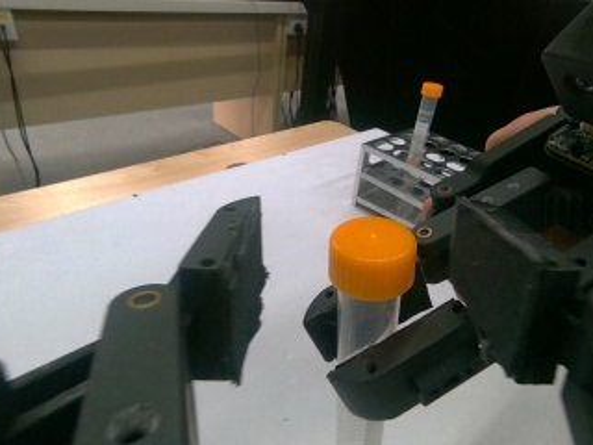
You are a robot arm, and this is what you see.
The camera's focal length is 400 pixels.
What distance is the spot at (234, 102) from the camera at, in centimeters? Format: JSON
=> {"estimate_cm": 207.5}
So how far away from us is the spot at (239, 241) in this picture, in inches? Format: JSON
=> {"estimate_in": 3.3}
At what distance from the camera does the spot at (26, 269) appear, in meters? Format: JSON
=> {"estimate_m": 0.323}
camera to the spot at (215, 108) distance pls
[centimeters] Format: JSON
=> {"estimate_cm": 239.4}
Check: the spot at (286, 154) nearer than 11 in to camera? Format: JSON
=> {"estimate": false}
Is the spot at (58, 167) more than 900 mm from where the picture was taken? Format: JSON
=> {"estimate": true}
